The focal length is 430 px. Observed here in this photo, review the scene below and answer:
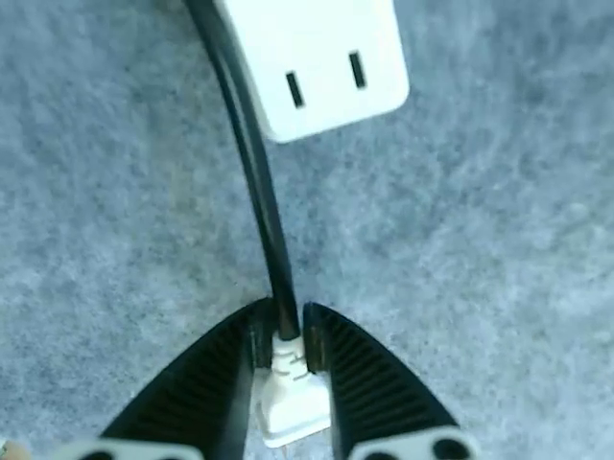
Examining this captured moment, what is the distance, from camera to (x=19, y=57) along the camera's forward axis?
0.318 ft

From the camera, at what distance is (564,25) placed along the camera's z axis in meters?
0.090

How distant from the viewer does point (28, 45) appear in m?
0.096

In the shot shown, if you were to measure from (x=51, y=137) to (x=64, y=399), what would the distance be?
3.57 inches

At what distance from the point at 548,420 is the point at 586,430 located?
1.5cm

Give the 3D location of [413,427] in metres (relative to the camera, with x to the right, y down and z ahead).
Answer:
(0.018, 0.037, 0.081)

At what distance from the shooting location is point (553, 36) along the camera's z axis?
0.298ft

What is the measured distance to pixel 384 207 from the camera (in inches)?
4.31

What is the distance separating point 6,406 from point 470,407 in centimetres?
15.7

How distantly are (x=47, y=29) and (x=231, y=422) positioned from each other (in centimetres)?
9.2

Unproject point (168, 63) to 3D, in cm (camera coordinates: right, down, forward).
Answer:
(-3.3, -3.7, 9.6)

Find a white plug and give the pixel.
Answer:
[289,397]

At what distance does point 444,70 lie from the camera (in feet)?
0.311

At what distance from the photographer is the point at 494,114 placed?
9.8cm

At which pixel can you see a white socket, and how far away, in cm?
(313,62), 7.9 cm

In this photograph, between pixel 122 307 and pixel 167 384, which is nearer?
pixel 167 384

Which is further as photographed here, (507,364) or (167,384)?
(507,364)

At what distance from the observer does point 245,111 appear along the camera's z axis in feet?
0.285

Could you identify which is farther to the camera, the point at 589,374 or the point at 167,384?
the point at 589,374
